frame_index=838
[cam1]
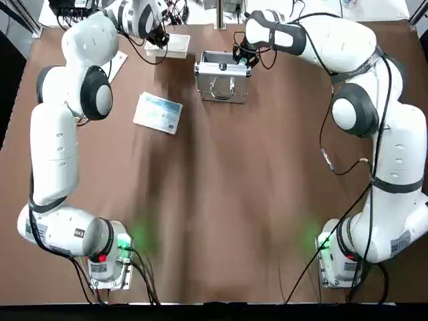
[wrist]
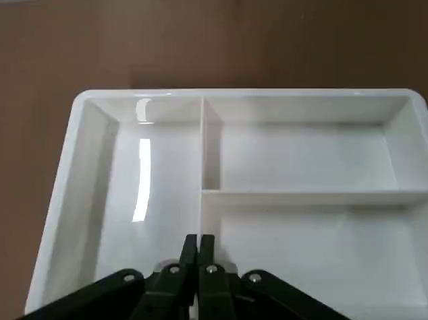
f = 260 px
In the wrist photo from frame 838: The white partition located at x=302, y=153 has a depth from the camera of 19.9 centimeters.
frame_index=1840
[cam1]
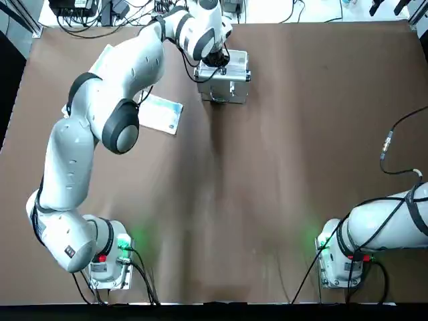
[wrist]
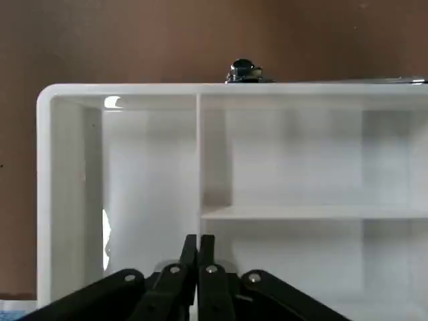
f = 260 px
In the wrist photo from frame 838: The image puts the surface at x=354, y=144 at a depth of 20.0 centimeters.
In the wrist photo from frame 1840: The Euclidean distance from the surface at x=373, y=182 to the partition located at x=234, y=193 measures 9.2 centimeters.
